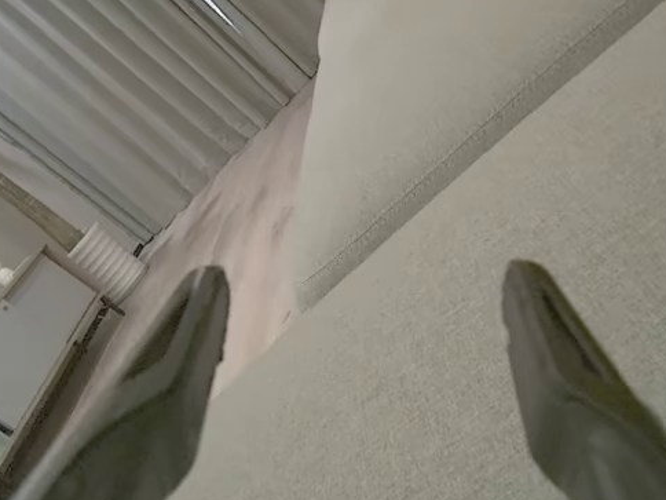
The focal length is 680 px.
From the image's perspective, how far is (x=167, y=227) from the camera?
4.233 metres

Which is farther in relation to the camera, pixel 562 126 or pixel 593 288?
pixel 562 126

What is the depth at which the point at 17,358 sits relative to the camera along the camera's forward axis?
2698mm

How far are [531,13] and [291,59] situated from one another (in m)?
3.303

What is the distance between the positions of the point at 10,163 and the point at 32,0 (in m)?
0.922

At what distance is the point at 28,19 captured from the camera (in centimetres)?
377.7

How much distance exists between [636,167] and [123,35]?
389.3cm

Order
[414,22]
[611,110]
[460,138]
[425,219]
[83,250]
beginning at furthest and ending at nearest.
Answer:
[83,250] > [414,22] > [460,138] > [425,219] > [611,110]

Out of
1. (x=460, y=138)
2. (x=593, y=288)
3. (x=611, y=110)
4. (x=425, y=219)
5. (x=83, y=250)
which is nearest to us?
(x=593, y=288)

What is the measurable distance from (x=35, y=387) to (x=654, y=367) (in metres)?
2.795

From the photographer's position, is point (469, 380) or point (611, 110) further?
point (611, 110)

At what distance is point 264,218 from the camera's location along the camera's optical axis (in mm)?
2492

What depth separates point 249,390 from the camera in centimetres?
48.0

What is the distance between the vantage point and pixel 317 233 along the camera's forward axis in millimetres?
719

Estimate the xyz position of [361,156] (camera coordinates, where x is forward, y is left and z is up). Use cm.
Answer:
(72.9, -3.1, 10.1)

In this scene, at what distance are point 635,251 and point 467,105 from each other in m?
0.381

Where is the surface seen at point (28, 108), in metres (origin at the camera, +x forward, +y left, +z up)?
(4.007, 1.788, 0.835)

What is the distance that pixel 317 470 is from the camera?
1.106ft

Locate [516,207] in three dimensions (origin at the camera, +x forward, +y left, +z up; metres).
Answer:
(0.365, -0.100, 0.023)

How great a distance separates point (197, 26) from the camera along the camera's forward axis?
3.741 metres

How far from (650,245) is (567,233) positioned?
5.0 centimetres

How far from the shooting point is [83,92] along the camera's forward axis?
12.948 ft

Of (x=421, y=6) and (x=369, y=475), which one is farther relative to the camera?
(x=421, y=6)
